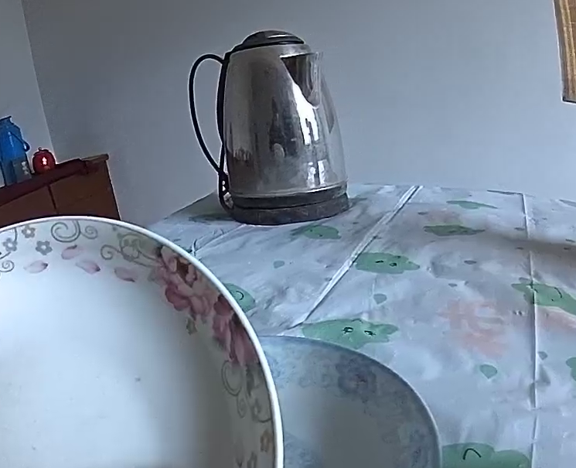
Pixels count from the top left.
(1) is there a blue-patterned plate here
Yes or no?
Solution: Yes.
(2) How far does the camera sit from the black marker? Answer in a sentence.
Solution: This photo doesn't show any black marker.
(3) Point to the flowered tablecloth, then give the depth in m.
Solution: (468,317), 0.328 m
